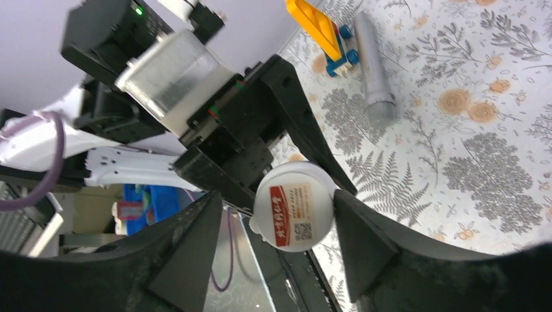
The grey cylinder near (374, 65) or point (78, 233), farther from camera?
point (78, 233)
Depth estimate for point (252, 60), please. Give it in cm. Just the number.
77.9
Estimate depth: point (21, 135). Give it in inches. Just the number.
12.8
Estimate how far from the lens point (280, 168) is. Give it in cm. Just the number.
14.8
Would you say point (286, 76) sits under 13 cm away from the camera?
No
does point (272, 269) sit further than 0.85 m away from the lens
No
